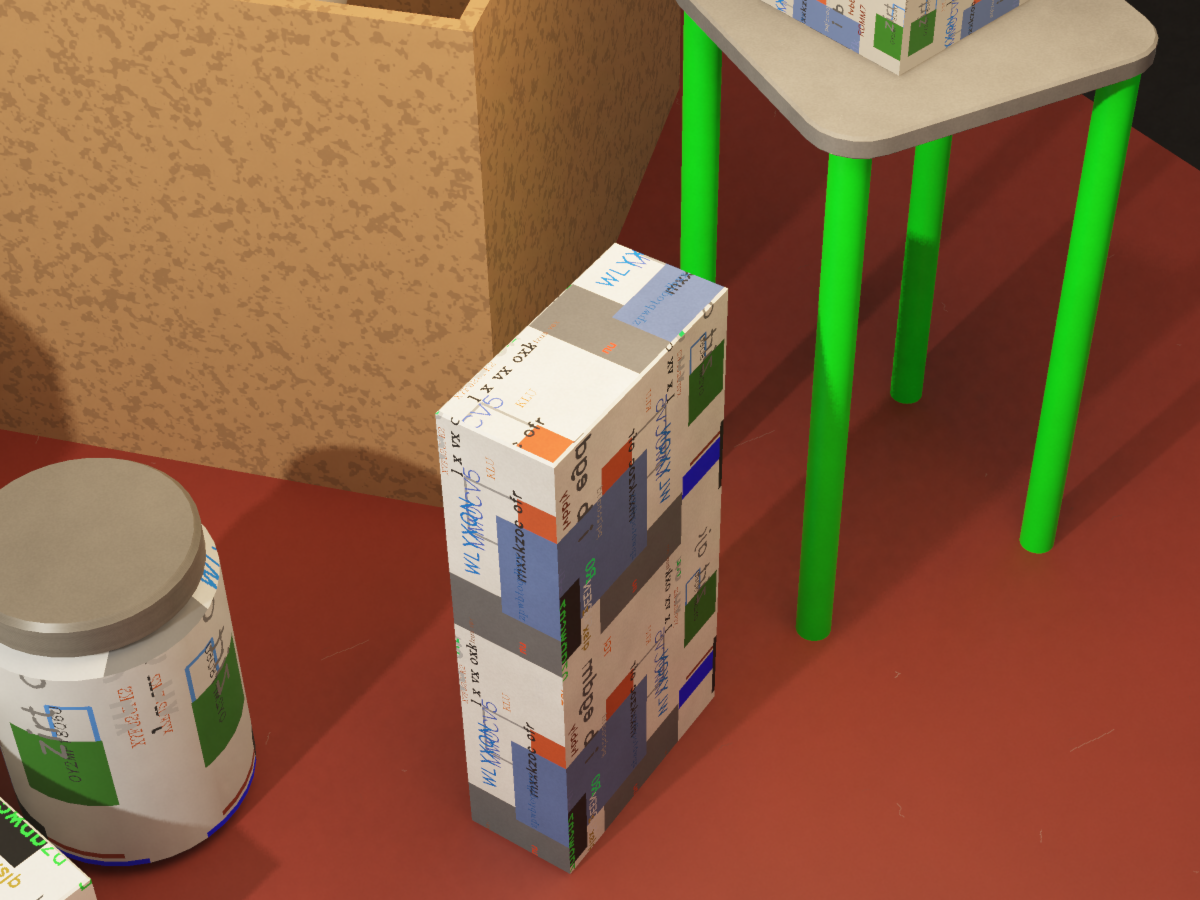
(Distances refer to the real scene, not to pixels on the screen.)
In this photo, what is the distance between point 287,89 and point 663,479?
19.0 centimetres

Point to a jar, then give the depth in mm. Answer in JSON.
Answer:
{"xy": [117, 664], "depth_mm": 661}

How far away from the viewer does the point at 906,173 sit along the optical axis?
1.00 metres

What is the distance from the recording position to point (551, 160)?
82.7 cm

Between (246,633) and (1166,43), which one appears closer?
(246,633)

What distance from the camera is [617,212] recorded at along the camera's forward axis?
0.96 meters

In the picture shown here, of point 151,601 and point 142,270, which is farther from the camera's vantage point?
point 142,270

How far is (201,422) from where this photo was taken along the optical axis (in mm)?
854

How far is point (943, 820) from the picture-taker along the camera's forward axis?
74.0cm

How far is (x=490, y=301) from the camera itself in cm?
77.3

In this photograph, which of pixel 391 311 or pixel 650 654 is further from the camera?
pixel 391 311

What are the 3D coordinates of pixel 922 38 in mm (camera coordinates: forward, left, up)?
(661, -97, 124)

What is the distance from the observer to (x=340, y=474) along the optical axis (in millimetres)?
854

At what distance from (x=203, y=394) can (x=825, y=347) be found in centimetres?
26.5

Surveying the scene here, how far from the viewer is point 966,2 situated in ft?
2.19

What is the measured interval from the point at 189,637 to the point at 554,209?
9.93 inches

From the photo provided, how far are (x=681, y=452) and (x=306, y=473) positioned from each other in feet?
0.78

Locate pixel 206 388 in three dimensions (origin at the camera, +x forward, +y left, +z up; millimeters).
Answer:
(840, 151, 24)
